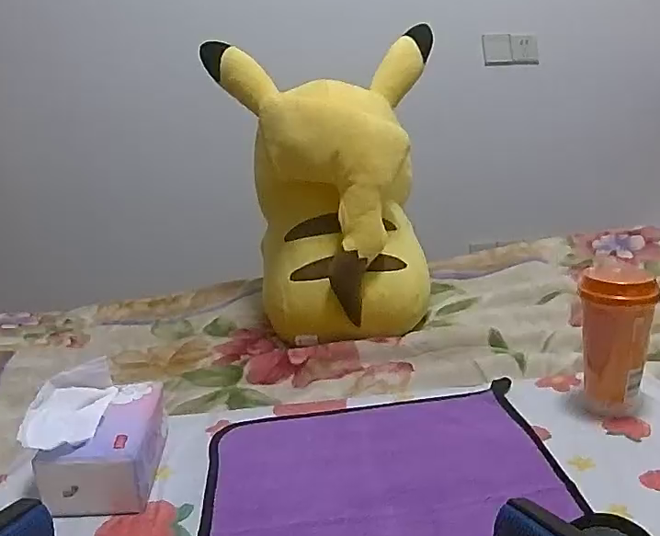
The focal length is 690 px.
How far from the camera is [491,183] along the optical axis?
1.988 meters

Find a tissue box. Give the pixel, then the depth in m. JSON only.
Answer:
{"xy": [103, 447], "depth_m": 0.522}

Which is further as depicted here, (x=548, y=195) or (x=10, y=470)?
(x=548, y=195)

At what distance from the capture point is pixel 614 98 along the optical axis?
1.957 metres

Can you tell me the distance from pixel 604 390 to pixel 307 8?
1500mm

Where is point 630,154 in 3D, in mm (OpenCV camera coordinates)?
(948, -375, 2004)

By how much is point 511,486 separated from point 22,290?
1745 mm

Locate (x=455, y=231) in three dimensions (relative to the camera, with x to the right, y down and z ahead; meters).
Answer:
(0.372, -0.112, 2.010)

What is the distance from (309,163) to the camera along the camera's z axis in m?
0.879

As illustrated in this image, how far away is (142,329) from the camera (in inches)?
42.05

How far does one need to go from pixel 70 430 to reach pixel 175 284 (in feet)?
4.707

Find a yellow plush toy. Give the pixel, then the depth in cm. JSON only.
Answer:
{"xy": [337, 208], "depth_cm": 91.5}

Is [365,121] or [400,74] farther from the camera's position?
[400,74]

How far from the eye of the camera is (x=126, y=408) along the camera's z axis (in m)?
0.591

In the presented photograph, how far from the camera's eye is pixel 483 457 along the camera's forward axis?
0.569 metres

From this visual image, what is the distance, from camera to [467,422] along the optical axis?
2.090ft

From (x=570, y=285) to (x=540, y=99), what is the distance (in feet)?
3.408

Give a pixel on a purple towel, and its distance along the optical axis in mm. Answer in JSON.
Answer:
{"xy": [365, 474], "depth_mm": 559}

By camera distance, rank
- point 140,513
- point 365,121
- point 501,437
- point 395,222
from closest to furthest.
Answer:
point 140,513, point 501,437, point 365,121, point 395,222

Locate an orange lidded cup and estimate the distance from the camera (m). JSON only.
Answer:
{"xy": [618, 341], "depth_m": 0.602}

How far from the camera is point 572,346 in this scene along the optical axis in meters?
0.851
